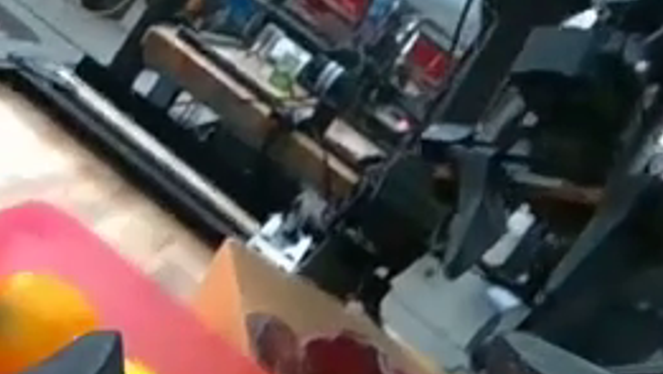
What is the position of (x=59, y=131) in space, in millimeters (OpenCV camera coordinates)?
(-258, -53, 760)

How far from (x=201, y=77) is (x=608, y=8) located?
1.360 meters

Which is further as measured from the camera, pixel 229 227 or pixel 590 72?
pixel 229 227

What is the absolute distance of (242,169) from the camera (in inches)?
71.69

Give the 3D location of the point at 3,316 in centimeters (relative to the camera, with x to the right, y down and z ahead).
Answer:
(-15.1, 5.9, 36.2)

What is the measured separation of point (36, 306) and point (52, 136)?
1.285ft

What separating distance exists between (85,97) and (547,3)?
1.515 ft

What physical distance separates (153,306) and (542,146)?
23.8 cm

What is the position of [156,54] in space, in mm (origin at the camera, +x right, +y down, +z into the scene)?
(-397, -295, 1831)

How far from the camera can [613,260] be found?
446mm

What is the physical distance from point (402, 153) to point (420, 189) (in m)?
0.035

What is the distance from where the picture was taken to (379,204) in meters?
0.745

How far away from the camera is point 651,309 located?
2875mm

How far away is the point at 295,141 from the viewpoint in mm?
1813

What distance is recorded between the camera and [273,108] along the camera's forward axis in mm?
1887

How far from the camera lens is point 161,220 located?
741 millimetres

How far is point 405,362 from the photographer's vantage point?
672mm

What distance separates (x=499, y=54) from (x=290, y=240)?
28.5 centimetres

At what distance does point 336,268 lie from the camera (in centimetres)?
76.7
